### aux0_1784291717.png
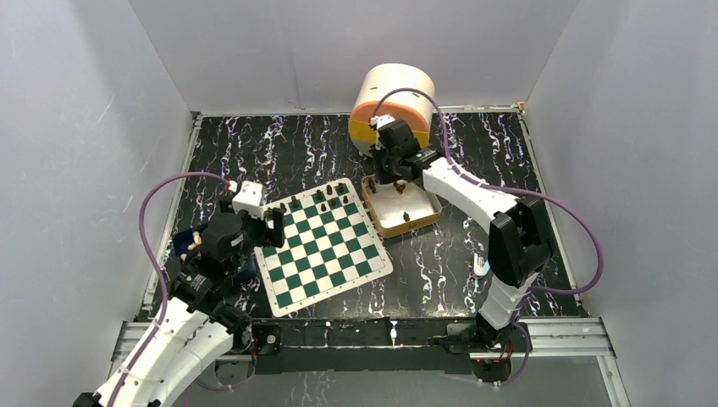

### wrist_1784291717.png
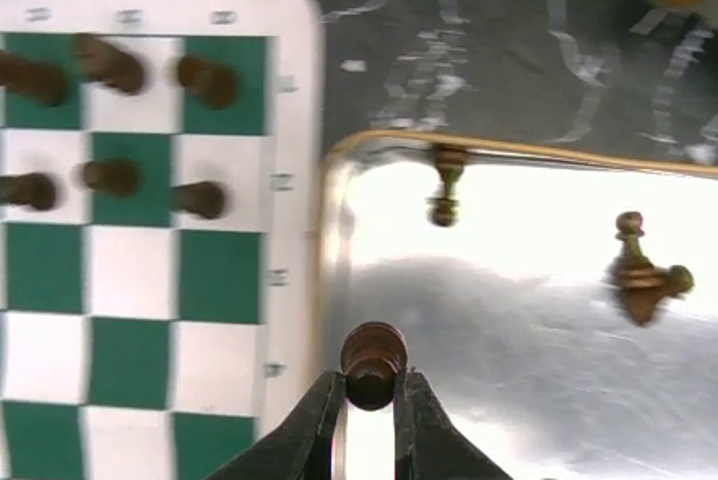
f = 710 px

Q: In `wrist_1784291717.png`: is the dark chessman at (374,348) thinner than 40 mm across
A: yep
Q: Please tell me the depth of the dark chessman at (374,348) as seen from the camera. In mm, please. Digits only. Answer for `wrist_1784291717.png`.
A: 157
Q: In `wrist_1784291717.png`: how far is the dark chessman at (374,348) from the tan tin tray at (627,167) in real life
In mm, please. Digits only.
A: 139
